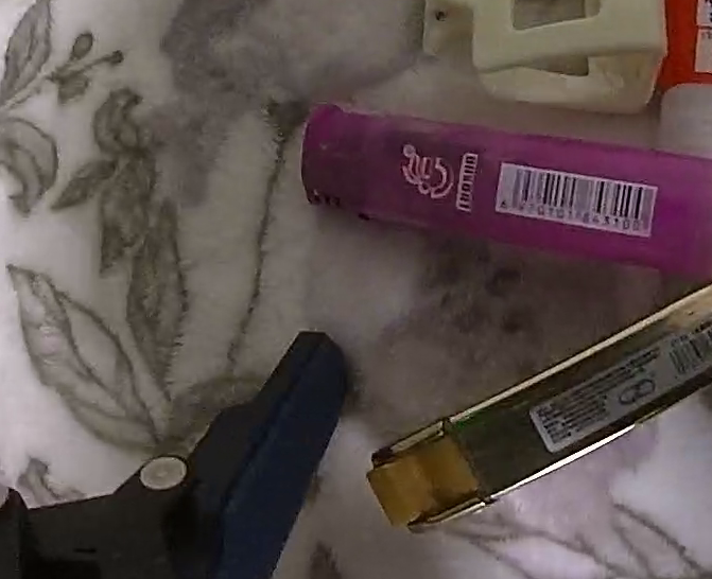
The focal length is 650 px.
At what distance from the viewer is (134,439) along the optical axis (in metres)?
0.14

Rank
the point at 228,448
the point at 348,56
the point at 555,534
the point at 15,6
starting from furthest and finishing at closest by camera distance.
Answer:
the point at 15,6
the point at 348,56
the point at 555,534
the point at 228,448

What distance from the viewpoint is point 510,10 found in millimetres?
105

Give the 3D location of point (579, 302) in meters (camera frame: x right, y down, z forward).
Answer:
(0.042, 0.003, 0.118)

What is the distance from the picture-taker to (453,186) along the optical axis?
0.11m

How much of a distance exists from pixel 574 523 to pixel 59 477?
0.12 m

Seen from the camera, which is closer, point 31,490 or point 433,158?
point 433,158

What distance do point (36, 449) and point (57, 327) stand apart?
0.03 meters

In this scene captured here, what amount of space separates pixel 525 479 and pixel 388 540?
0.123 feet

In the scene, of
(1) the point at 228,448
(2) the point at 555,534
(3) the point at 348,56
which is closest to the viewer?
(1) the point at 228,448

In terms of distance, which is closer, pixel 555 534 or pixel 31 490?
pixel 555 534

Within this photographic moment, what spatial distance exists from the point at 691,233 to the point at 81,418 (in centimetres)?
13.7

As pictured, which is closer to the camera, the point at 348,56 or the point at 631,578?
the point at 631,578

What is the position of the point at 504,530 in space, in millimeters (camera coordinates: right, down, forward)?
(26, 47, 118)

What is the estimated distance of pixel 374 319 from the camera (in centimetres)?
12.8

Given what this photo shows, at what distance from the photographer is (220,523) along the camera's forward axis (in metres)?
0.08

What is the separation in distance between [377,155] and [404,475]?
2.21 inches

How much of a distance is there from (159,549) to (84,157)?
0.356 ft

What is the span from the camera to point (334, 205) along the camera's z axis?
0.417 ft

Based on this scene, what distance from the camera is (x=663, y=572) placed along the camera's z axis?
0.11 meters

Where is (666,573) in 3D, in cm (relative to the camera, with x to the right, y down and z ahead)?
(5.5, 5.8, 10.9)

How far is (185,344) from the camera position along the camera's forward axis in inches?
5.48

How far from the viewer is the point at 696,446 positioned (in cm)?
10.9
